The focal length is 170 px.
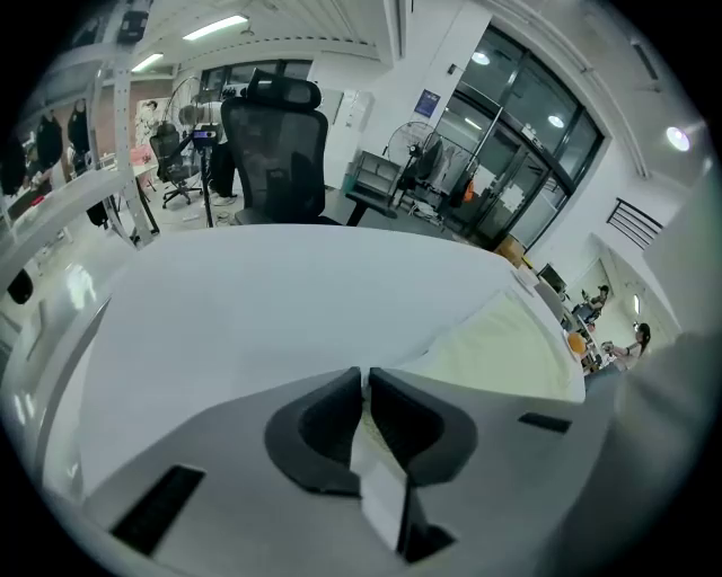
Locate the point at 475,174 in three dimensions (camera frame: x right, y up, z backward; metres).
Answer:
(2.119, 2.110, -2.442)

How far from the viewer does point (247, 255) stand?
0.177 meters

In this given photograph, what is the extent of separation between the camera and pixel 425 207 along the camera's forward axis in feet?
9.523

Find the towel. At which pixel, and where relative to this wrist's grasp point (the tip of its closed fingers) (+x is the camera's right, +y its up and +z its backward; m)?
(498,351), offset (0.195, -0.041, -0.092)

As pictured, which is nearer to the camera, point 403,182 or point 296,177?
point 296,177

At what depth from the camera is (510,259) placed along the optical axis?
268.2 cm

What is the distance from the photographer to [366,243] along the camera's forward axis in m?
0.276

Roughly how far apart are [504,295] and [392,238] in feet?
1.061

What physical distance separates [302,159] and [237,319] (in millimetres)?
829

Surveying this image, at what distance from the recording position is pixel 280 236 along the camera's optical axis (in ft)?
0.718

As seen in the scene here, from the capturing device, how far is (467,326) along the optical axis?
0.718 ft

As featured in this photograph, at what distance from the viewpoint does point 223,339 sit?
0.112 metres

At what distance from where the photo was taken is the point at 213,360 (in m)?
0.099

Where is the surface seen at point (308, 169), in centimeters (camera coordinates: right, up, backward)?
(-25.1, 56.7, -69.8)

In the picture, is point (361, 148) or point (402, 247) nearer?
point (402, 247)

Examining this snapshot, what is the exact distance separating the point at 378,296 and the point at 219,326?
0.547 ft

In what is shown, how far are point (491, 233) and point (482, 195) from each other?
91.2 cm

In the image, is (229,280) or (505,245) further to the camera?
(505,245)
